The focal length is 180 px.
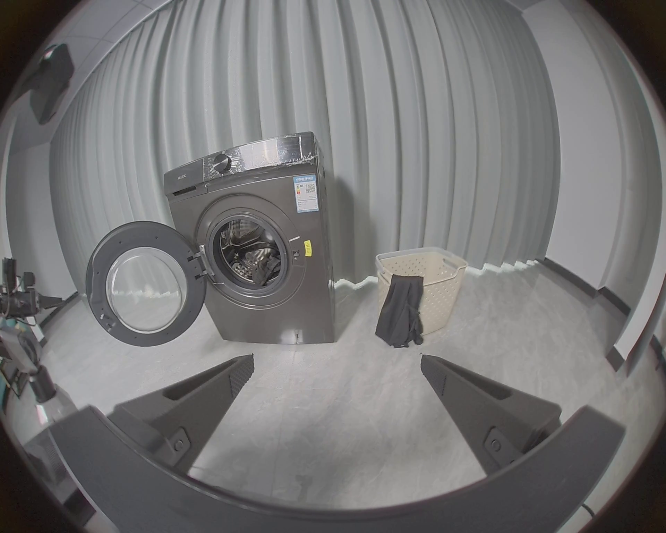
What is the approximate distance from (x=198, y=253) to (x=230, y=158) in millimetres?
373

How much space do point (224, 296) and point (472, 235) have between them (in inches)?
64.68

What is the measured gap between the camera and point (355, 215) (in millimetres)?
1054

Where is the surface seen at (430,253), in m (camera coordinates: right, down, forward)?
(0.511, -0.067, 0.885)

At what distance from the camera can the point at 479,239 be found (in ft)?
3.792

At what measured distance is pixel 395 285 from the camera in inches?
24.35

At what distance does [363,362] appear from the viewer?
70.4 centimetres

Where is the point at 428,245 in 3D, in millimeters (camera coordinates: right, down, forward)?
(670, -141, 1179)

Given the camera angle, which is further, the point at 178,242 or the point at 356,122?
the point at 356,122

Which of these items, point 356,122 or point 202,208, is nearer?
point 202,208

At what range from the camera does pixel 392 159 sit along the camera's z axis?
3.038 feet

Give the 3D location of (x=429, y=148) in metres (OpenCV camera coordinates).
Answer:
(0.598, -0.732, 0.922)

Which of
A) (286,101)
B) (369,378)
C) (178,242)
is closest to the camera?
(178,242)

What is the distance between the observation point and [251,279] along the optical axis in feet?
2.532

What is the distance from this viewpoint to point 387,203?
105.3cm

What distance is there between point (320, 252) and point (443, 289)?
536 millimetres

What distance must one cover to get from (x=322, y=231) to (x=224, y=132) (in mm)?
989

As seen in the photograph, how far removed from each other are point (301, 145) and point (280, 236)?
295 millimetres

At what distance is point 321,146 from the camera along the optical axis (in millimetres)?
906

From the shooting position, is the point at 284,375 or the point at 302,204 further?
the point at 284,375

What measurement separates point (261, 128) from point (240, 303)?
1009 millimetres

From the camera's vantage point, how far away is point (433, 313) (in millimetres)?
739

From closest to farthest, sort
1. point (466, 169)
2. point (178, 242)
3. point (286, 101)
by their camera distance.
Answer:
1. point (178, 242)
2. point (286, 101)
3. point (466, 169)
